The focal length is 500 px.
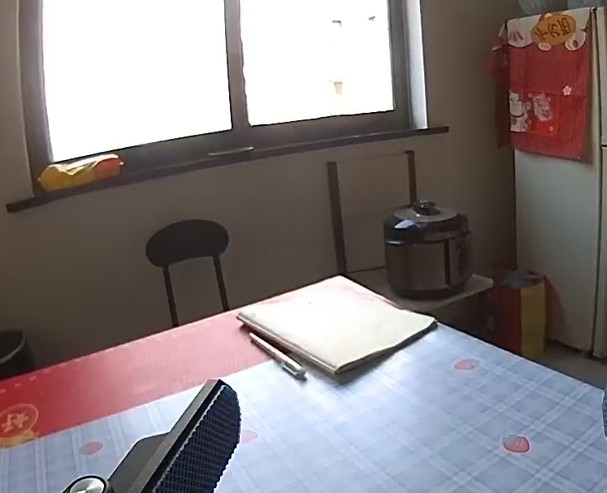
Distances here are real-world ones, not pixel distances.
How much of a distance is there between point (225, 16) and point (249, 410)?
4.648 feet

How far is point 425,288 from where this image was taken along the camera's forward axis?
4.842ft

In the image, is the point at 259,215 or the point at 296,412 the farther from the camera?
the point at 259,215

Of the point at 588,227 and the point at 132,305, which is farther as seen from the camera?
the point at 588,227

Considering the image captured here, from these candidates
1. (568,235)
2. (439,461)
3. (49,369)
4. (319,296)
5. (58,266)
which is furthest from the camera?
(568,235)

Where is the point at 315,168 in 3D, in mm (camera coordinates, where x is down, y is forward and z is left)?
(-261, 1679, -37)

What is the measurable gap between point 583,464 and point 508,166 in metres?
1.910

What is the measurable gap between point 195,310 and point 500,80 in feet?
4.761

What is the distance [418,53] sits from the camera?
181.2 centimetres

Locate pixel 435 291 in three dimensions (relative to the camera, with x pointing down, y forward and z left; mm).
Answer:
(136, 1487, -397)

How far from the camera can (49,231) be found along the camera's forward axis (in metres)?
1.311

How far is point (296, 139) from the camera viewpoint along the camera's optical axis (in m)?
1.750

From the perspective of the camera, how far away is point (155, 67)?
4.976ft

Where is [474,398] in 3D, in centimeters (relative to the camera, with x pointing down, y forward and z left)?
(16.2, 49.1, -17.5)

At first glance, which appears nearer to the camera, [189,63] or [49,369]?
[49,369]

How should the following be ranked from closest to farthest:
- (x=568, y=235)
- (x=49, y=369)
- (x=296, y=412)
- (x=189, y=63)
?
1. (x=296, y=412)
2. (x=49, y=369)
3. (x=189, y=63)
4. (x=568, y=235)

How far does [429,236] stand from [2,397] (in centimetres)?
118.6

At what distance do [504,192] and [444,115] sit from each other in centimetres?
47.0

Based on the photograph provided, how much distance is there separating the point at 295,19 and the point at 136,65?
603mm

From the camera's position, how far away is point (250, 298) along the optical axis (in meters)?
1.639

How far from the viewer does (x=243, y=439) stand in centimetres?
48.9

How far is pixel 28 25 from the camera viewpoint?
1248 millimetres

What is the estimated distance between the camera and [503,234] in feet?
6.891
